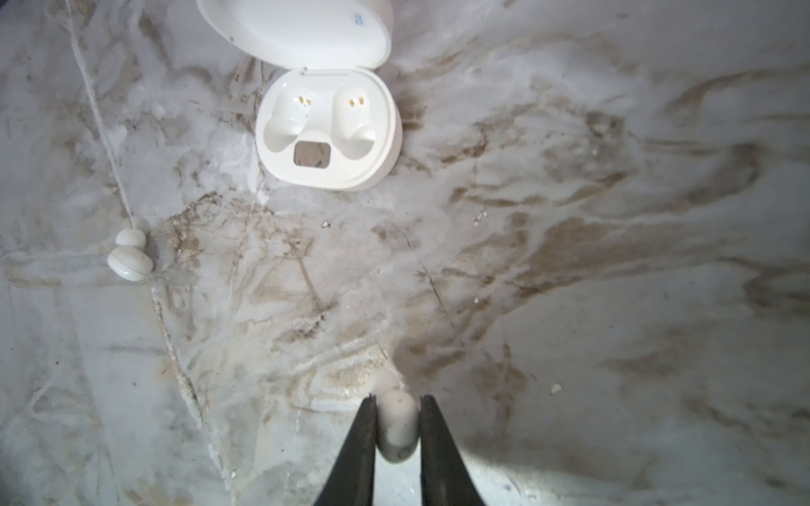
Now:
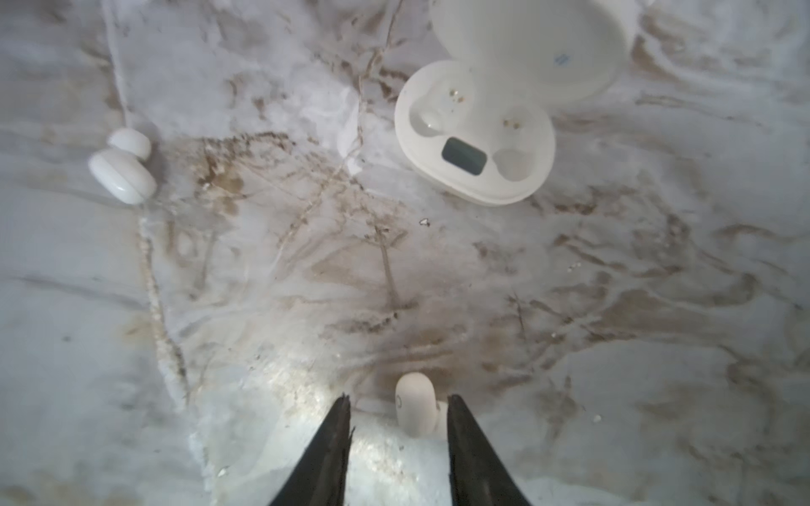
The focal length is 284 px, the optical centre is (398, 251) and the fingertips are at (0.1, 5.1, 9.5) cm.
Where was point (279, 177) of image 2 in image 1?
[218, 227]
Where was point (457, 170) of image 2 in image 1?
[311, 170]
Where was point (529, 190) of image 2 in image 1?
[378, 161]
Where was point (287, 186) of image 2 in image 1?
[224, 232]
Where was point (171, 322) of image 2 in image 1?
[181, 360]
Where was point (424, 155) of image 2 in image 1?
[284, 168]
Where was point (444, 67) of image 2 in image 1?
[282, 82]
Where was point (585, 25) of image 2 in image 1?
out of view
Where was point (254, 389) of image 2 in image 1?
[238, 403]
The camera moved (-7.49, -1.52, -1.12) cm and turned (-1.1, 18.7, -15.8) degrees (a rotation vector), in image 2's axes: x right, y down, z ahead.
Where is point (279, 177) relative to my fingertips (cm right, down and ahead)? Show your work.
Match in image 1: (218, 227)
Lens distortion: small
With the camera's turn undone = (218, 227) rotated by (1.1, -18.7, 15.8) degrees = (68, 132)
Shift in x = 68 - 279 = -211 px
Pixels from centre = 68 - 398 = -330 px
Depth = (focal length * move right - pixels from centre * move ahead) / shift = (284 * (-7.49) - (-330) * (-1.12)) / (-211) = (-2127.16 - 369.6) / (-211) = -2496.76 / (-211) = 11.8 cm
Right of the camera ≈ -5.0 cm
Down from the camera ≈ -2.9 cm
From the fingertips = (right, down, depth) - fingertips = (-5.0, -2.9, 11.8) - (0.1, 5.1, 9.5) = (-5.1, -8.0, 2.3) cm
Would the fingertips close on that exact spot? no
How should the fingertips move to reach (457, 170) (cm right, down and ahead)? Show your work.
Match in image 1: (311, 170)
Lens distortion: small
With the camera's turn undone = (311, 170) rotated by (1.1, -18.7, 15.8) degrees = (227, 112)
Shift in x = 227 - 457 = -230 px
Pixels from centre = 227 - 398 = -171 px
Depth = (focal length * move right - pixels from centre * move ahead) / shift = (284 * (-7.49) - (-171) * (-1.12)) / (-230) = (-2127.16 - 191.52) / (-230) = -2318.68 / (-230) = 10.1 cm
Right of the camera ≈ 2.1 cm
Down from the camera ≈ -2.7 cm
From the fingertips = (right, down, depth) - fingertips = (2.1, -2.7, 10.1) - (0.1, 5.1, 9.5) = (2.0, -7.8, 0.6) cm
Would the fingertips close on that exact spot? no
